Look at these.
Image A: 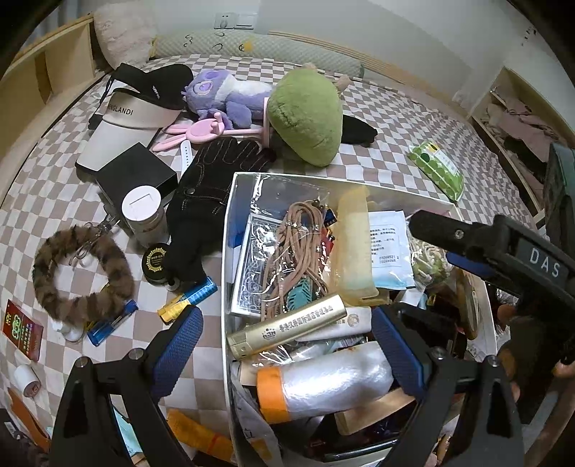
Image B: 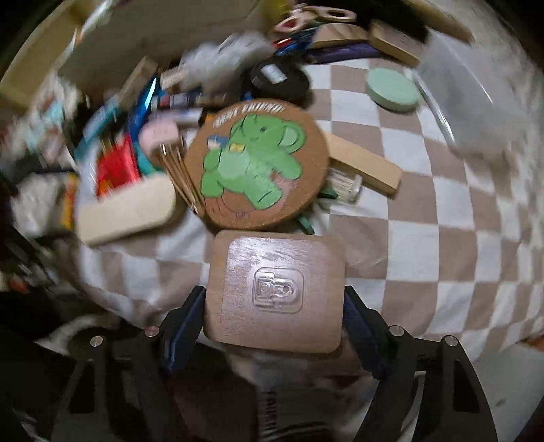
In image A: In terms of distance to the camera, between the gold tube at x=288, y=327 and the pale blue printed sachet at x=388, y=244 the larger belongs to the pale blue printed sachet.
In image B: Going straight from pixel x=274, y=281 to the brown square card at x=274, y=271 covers 0.5 centimeters.
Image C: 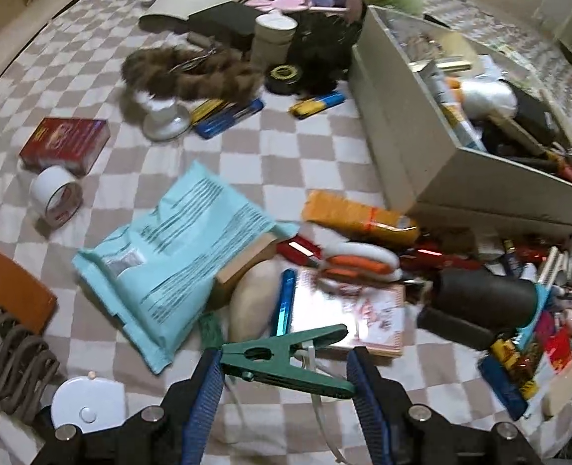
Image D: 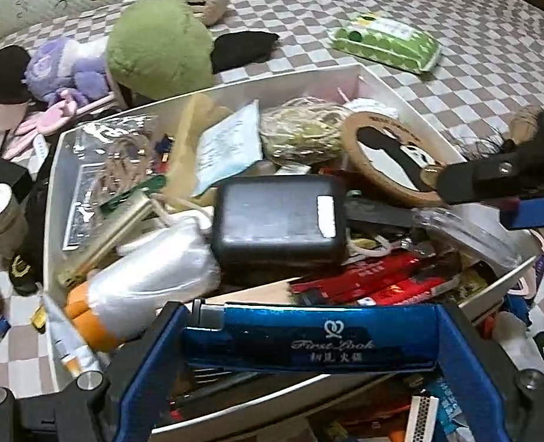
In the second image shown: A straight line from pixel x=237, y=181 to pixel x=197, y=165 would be 3.3 centimeters long.
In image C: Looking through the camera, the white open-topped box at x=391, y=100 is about 27.1 centimeters away.
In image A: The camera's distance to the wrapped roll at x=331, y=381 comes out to 11.3 centimeters.
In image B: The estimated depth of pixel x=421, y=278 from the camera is 11.0 centimeters.
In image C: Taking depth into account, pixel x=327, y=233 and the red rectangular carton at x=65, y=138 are 26.9 centimeters apart.
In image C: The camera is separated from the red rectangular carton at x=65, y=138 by 23.2 centimeters.
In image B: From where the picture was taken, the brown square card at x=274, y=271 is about 10.3 centimeters away.
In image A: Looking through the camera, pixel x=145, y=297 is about 22.8 centimeters away.
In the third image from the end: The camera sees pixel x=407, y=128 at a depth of 12.9 centimeters.
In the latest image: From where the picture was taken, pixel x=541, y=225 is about 17.4 centimeters away.
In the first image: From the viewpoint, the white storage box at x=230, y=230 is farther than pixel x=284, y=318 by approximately 3.0 centimeters.
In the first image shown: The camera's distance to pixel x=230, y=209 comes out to 17.4 centimeters.
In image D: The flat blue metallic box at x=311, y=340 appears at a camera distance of 10.5 centimeters.
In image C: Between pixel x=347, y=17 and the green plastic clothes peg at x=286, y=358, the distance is 58.8 centimeters.
